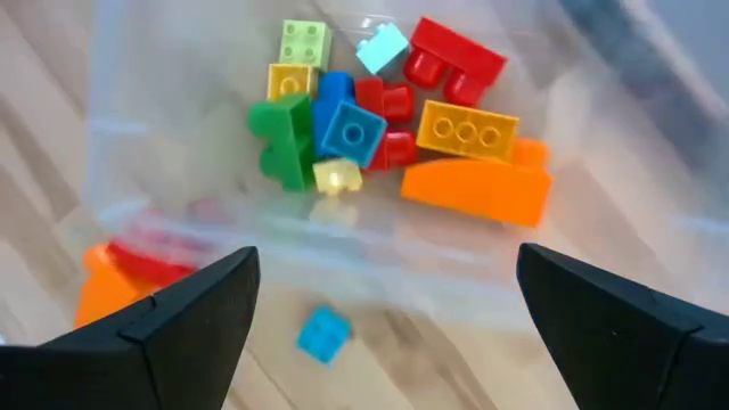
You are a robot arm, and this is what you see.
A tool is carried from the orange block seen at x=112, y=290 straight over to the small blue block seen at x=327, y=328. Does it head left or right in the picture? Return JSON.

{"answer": "right"}

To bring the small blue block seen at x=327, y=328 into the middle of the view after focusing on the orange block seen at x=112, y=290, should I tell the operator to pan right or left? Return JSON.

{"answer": "right"}

